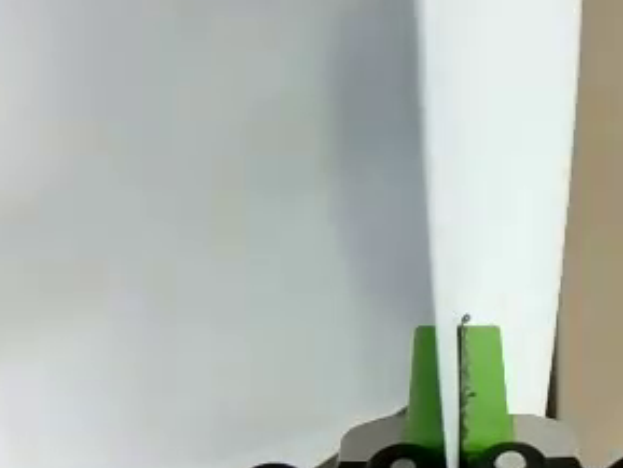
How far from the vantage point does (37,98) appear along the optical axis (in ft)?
0.597

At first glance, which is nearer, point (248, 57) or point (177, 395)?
point (248, 57)

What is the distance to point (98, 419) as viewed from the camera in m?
0.220

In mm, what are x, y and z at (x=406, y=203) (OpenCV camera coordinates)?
(33, -10, 268)

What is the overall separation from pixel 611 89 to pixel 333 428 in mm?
196

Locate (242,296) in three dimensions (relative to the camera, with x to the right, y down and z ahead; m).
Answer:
(-0.021, 0.019, 0.239)

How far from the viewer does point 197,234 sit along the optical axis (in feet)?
0.729

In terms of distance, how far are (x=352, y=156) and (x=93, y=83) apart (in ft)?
0.296

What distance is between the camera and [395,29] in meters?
0.240

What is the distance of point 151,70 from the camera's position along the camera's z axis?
0.197m

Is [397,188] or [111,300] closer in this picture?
[111,300]

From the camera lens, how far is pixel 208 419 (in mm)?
246

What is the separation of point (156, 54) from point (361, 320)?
122mm

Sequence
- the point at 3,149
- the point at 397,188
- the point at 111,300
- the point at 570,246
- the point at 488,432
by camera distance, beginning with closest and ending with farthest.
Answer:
the point at 488,432
the point at 3,149
the point at 111,300
the point at 397,188
the point at 570,246

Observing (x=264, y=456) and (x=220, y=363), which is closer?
(x=220, y=363)

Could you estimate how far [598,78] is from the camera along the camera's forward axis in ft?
1.071

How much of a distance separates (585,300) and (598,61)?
12.4 centimetres

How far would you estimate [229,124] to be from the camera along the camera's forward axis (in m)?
0.217

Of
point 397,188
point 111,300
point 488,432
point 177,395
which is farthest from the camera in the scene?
point 397,188

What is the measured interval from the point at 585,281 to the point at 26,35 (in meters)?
0.292

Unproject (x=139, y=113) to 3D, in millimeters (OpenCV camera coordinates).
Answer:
(-46, -31, 200)

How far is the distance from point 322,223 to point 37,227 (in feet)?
0.304

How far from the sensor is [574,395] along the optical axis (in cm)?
40.2
